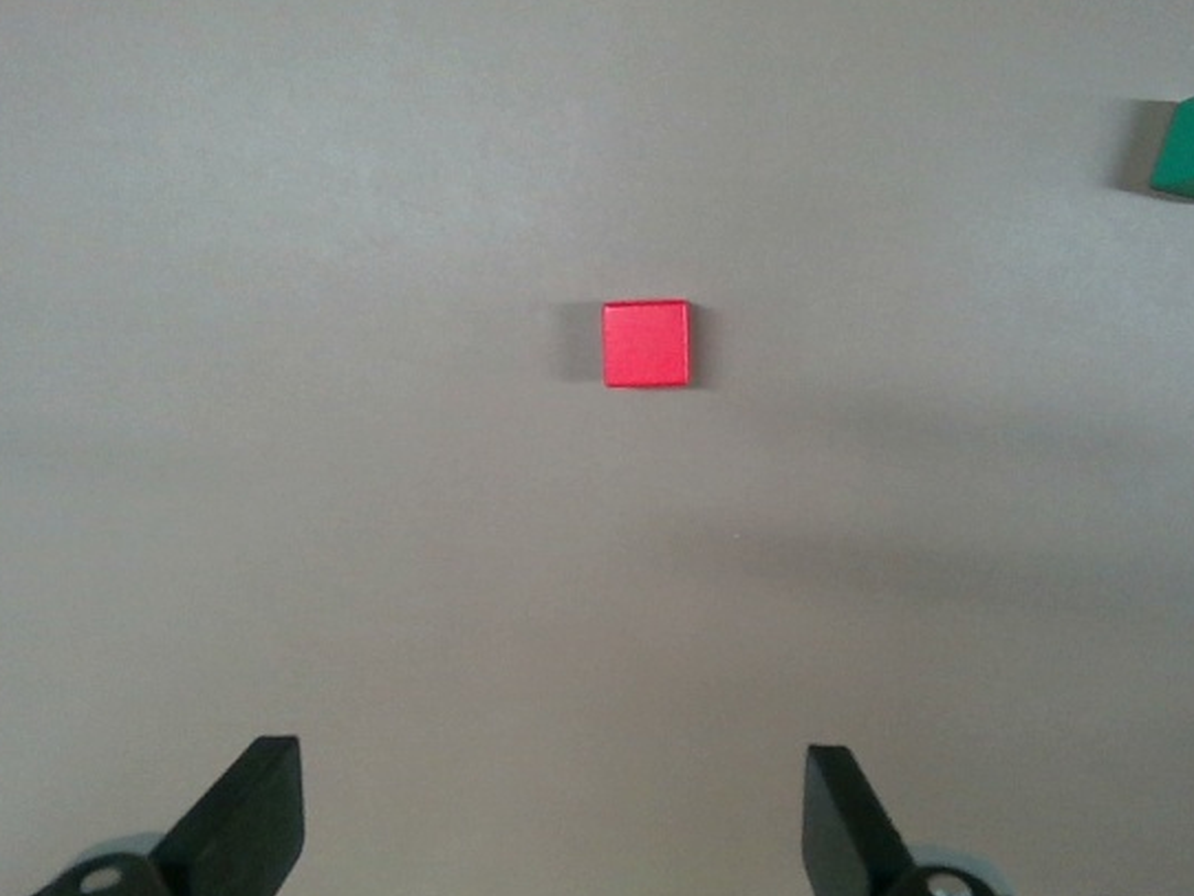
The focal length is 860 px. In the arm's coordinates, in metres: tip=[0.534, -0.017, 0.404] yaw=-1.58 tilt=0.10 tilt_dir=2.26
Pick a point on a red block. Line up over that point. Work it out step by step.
Red block: at (642, 331)
Going straight down, the gripper lands at: (638, 474)
Gap right in the picture ≈ 0.005 m
Gap up in the picture ≈ 0.094 m
Picture right, in the arm's axes = (cos(yaw), sin(yaw)) = (cos(-1.58), sin(-1.58)) = (-0.009, -1.000)
Picture up, in the arm's axes = (-sin(yaw), cos(yaw)) = (1.000, -0.009)
Move = gap right · picture right + gap up · picture up = 0.005 · (-0.009, -1.000) + 0.094 · (1.000, -0.009) = (0.094, -0.006) m
Goal = tip + move = (0.534, -0.017) + (0.094, -0.006) = (0.628, -0.023) m
Length of the move = √(0.094² + (-0.006)²) = 0.094 m
Lined up before moving (within 0.02 m)? 0.094 ≥ 0.02, so no
